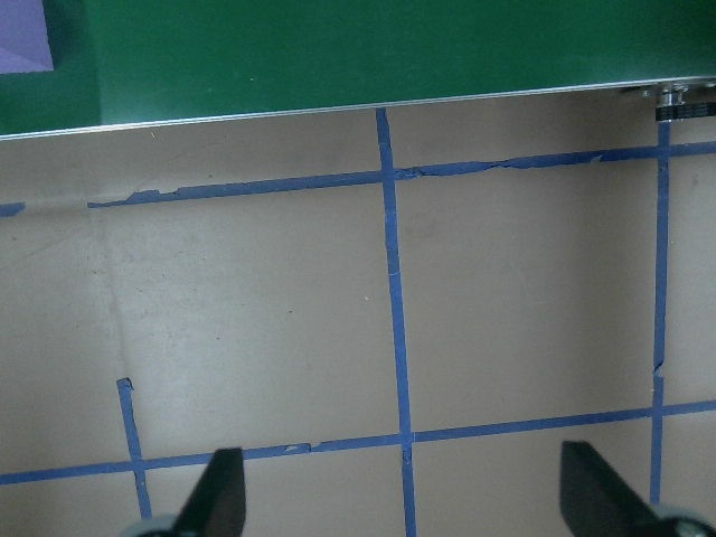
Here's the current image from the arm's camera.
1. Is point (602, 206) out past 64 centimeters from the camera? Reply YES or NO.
NO
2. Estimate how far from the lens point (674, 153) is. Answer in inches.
17.7 inches
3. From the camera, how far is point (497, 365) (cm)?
47.5 centimeters
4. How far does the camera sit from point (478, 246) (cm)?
45.5 centimeters
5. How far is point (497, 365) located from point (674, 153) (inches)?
9.5 inches
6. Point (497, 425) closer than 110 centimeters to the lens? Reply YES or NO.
YES
